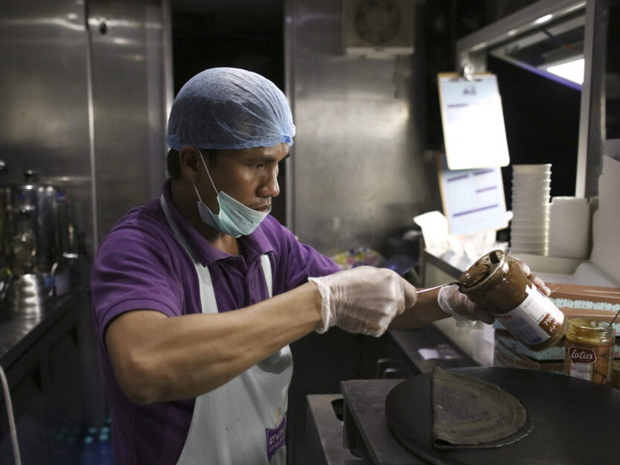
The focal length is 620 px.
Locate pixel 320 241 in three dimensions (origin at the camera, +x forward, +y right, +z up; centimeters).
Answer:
(355, 6, -5)

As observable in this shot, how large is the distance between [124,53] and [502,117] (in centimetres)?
201

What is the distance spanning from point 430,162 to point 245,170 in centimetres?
231

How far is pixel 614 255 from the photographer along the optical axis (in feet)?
5.84

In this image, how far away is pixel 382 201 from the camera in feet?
11.7

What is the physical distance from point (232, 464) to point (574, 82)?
6.34ft

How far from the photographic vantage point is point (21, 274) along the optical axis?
294cm

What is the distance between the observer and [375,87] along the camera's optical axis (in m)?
3.48

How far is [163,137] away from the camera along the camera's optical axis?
11.4 feet

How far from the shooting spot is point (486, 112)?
2890mm

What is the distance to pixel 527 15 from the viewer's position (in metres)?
2.48

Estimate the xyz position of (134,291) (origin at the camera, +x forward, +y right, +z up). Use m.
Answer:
(1.09, -0.31, -0.10)

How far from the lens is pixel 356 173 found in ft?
11.6

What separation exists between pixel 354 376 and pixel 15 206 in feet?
6.13

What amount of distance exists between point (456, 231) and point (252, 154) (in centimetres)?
180

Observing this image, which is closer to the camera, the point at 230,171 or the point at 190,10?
the point at 230,171

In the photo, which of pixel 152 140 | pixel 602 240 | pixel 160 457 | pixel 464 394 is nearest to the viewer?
pixel 464 394

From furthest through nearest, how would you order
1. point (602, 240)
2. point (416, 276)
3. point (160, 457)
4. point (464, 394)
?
point (416, 276), point (602, 240), point (160, 457), point (464, 394)

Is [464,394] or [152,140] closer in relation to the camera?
[464,394]

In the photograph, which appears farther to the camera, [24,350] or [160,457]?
[24,350]

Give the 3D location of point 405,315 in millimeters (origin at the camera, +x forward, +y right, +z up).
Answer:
(1582, 238, -208)

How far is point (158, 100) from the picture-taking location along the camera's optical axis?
11.4ft

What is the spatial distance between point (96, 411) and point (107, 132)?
5.24 feet
